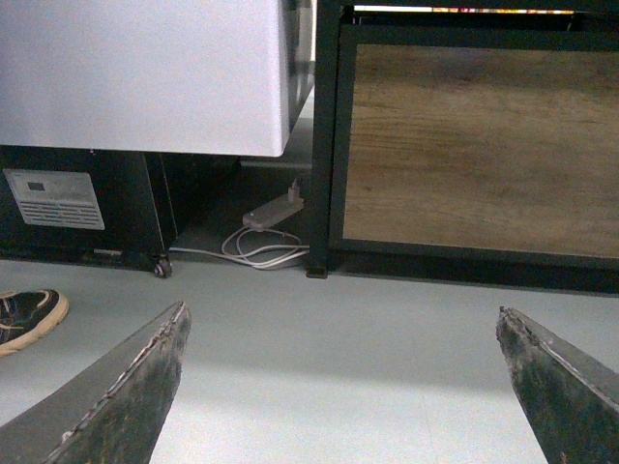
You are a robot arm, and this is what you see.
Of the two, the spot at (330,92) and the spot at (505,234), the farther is the spot at (505,234).
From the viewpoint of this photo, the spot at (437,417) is 65.5 cm away.
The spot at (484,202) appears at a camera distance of 85.1 cm.
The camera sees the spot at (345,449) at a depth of 61.1 cm.
